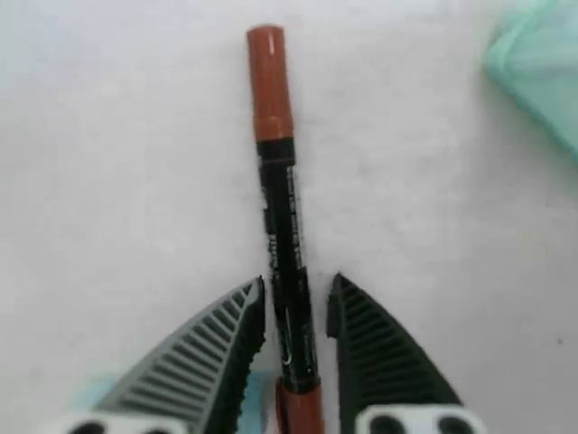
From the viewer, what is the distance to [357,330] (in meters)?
0.101

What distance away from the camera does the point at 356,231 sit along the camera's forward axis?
122mm

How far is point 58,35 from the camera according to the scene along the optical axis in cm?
11.1

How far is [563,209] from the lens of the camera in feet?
0.383

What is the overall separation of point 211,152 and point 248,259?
3.5 centimetres

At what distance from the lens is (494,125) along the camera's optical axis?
0.364 feet

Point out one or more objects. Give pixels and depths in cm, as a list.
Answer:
- brown-capped marker (275, 163): 10.7 cm

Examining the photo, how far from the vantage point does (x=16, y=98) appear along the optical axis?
0.117 m

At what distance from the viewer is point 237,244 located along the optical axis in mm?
126

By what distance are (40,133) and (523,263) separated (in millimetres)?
148

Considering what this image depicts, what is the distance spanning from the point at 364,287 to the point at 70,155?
0.097 m

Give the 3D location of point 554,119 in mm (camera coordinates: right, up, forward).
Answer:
(70, 26, 108)

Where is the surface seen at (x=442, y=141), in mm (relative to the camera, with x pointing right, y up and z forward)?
(42, 21, 113)

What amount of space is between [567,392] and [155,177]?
0.493ft

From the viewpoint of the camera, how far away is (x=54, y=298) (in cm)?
13.6
